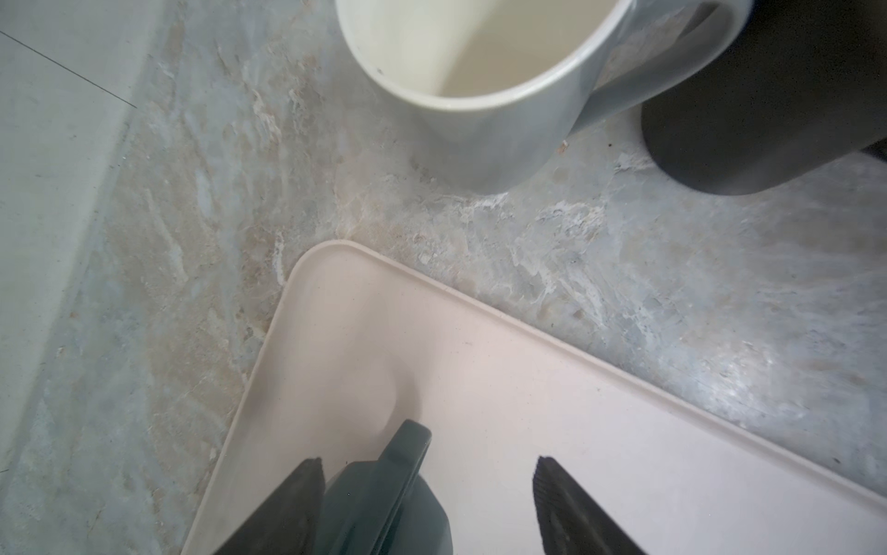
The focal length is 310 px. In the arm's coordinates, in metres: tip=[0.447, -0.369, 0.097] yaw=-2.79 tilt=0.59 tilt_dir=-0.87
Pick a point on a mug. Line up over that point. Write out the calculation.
Mug: at (513, 102)
Where the gripper would land: (463, 402)
Gap right in the image ~ 0.027 m
Gap up in the image ~ 0.094 m
Image right, in the arm's axes = (cos(yaw), sin(yaw)) = (cos(-2.79), sin(-2.79)) = (-0.939, -0.344)
Image up, in the arm's axes = (-sin(yaw), cos(yaw)) = (0.344, -0.939)
Move = gap right * image right + gap up * image up = 0.027 * (-0.939, -0.344) + 0.094 * (0.344, -0.939) = (0.007, -0.098) m
Target = tip + move = (0.447, -0.369) + (0.007, -0.098) = (0.454, -0.467) m
Distance to move = sqrt(0.007**2 + (-0.098)**2) = 0.098 m
Lined up before the move (within 0.02 m)? 0.098 >= 0.02, so no
